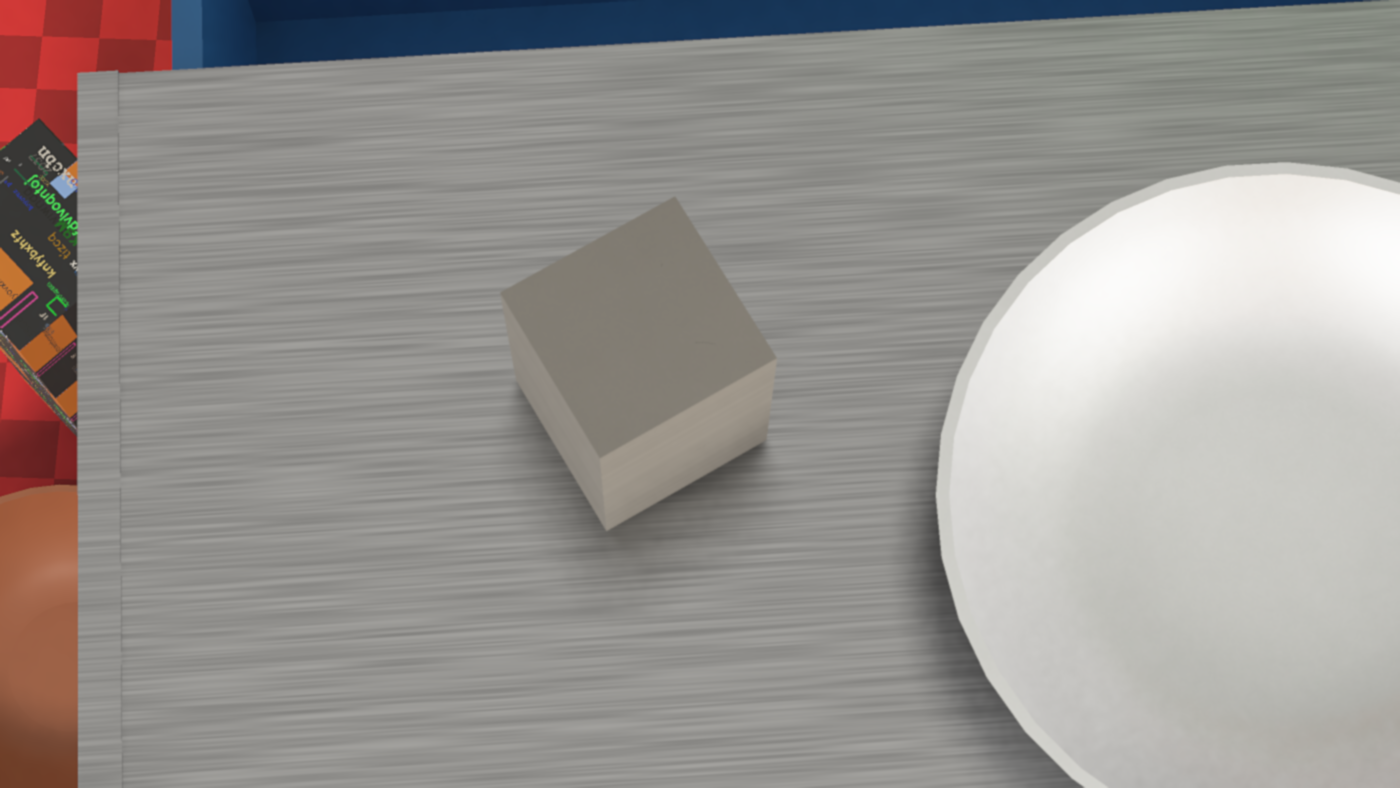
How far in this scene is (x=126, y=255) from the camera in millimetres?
650

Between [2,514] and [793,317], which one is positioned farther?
[2,514]

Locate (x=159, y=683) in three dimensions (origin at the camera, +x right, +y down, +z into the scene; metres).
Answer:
(-0.125, 0.067, 0.620)

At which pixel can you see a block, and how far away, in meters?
(640, 362), 0.576 meters

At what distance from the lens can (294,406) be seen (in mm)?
640

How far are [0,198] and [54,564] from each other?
0.219 meters

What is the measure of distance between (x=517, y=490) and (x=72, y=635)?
625 millimetres

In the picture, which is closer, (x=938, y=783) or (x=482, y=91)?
(x=938, y=783)

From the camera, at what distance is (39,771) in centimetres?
117.9

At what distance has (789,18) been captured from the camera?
82.2cm

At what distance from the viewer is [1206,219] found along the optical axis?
0.631 metres

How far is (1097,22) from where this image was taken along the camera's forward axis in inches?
26.41

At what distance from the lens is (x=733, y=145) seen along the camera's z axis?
0.660 meters

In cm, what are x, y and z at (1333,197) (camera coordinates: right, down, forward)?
(14.8, -4.6, 62.9)

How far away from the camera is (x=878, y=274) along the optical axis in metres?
0.651

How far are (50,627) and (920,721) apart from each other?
681 millimetres

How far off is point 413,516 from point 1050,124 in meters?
0.184
